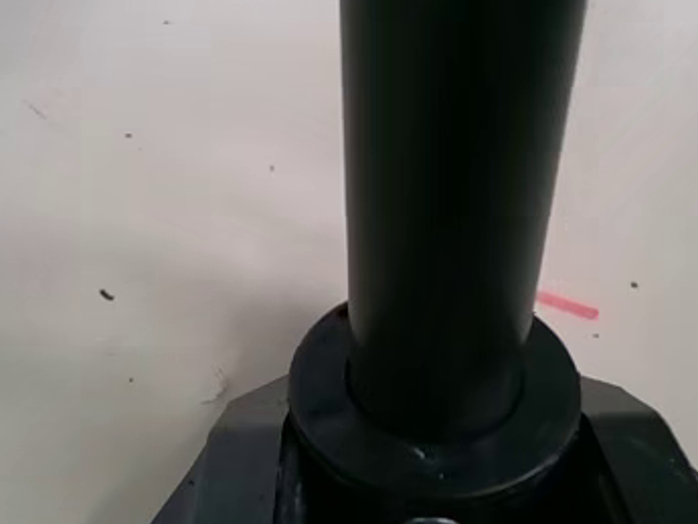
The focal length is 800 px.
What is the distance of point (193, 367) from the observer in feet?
0.363

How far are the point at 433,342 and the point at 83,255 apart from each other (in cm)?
7.8

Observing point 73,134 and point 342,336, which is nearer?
point 342,336

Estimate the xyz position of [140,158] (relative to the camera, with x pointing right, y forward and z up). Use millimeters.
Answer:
(-38, 146, 19)

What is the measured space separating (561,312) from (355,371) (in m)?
0.058

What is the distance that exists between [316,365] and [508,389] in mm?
20

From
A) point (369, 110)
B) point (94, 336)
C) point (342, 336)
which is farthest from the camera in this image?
point (94, 336)

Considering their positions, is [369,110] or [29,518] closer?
[369,110]

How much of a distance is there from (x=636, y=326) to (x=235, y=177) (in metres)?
0.072

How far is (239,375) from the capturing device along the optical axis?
0.109 m

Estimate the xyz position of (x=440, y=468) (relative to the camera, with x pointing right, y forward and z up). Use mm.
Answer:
(8, 70, -18)

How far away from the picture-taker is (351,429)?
2.89 inches

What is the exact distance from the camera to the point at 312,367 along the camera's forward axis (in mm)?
80

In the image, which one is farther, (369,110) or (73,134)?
(73,134)

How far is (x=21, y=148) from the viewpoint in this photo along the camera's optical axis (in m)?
0.150

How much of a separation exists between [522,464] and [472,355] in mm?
11

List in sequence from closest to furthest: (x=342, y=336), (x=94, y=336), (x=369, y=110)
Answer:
(x=369, y=110) < (x=342, y=336) < (x=94, y=336)

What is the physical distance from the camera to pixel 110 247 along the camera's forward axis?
128 millimetres

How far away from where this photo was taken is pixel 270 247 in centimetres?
12.8

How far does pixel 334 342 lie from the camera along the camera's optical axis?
8.3 cm

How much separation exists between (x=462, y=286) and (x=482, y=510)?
0.021m

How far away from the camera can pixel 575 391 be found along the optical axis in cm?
7.4

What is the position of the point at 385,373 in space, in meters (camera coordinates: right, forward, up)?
(0.003, 0.070, -0.010)
